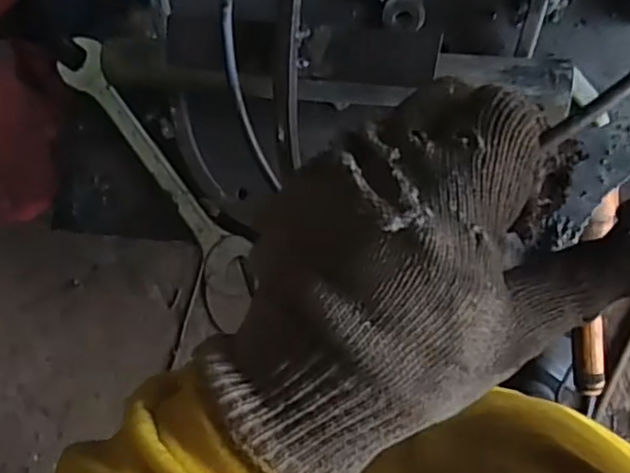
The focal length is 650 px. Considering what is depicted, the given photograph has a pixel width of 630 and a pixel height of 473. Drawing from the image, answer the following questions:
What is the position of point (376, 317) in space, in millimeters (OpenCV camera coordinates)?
(18, 24, 189)

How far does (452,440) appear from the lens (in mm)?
288

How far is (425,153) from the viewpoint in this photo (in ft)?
0.608

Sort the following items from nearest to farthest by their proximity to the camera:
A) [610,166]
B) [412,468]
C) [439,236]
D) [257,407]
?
[439,236] < [257,407] < [412,468] < [610,166]

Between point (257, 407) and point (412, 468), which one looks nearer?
point (257, 407)

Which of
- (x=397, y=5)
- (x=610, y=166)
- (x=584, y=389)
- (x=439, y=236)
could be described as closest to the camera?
(x=439, y=236)

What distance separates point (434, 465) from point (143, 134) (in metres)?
0.299

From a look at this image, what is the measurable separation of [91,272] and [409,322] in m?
1.319

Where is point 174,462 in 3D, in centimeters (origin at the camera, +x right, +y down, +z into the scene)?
(-4.4, 7.2, 20.9)

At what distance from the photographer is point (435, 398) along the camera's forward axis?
201 mm

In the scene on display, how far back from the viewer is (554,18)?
407mm

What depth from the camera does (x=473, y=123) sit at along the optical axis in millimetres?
182

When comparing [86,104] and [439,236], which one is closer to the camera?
[439,236]

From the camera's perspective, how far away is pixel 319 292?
7.71 inches

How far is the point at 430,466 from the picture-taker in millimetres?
274

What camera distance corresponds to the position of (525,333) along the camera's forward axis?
204 mm

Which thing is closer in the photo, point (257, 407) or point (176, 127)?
point (257, 407)

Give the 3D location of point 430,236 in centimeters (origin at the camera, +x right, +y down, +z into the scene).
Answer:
(3.2, 0.0, 17.7)

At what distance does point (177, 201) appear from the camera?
1.458 feet

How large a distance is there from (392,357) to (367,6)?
0.307 meters

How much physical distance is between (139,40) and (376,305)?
1.105 ft

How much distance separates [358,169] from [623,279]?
97 millimetres

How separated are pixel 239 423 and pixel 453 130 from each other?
11.1 centimetres
